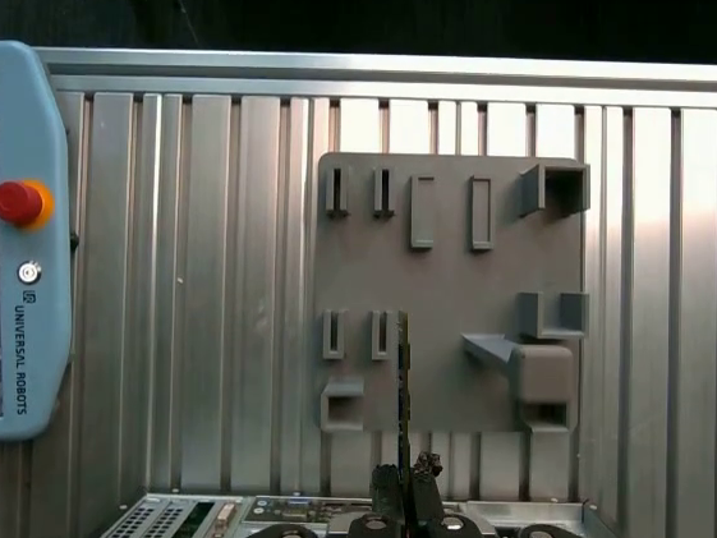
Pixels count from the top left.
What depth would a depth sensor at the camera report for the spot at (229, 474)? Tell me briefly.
Somewhere near 0.398 m.
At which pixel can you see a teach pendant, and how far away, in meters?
(0, 244), 0.370 m
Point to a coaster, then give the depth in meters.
I can't find the coaster in this picture.
